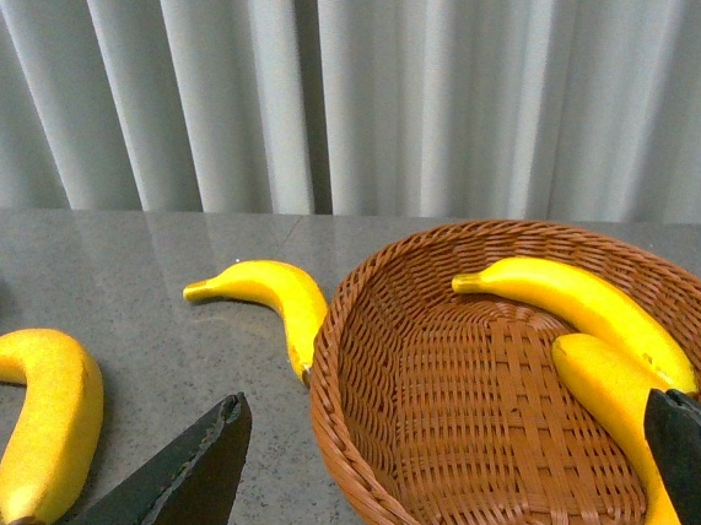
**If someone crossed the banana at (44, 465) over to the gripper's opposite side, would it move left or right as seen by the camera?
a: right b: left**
a

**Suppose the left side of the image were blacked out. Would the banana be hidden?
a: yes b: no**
a

